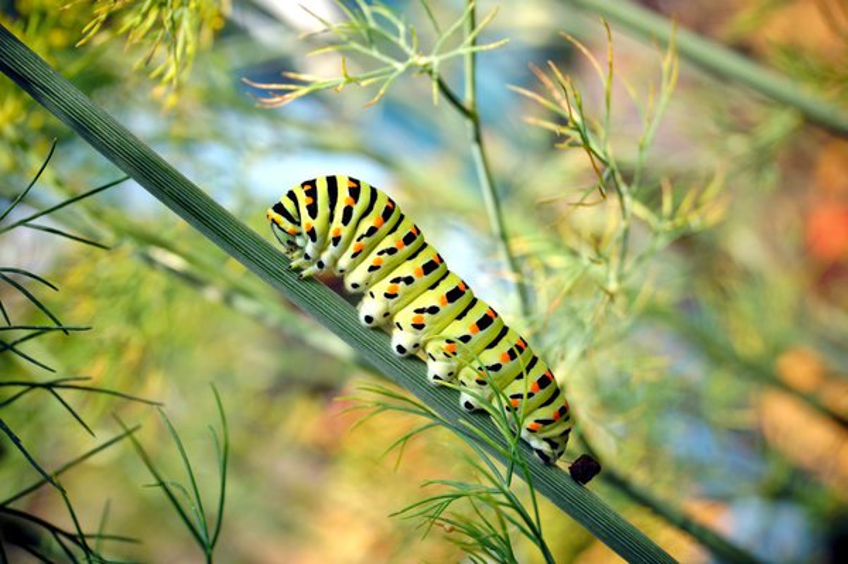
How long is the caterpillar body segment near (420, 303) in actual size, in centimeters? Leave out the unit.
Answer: 4.0
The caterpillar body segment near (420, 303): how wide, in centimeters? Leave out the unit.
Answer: 1.1
